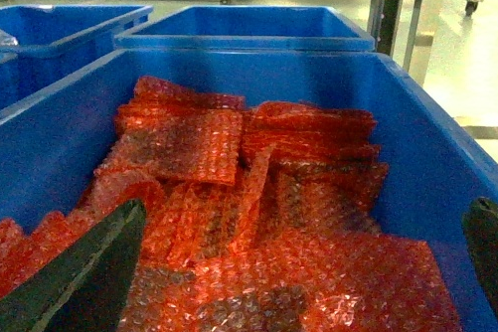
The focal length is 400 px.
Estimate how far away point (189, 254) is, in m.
0.286
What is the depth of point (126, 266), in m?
0.089
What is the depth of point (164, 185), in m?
0.364
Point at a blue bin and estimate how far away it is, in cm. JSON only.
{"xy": [308, 28], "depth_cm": 95.7}
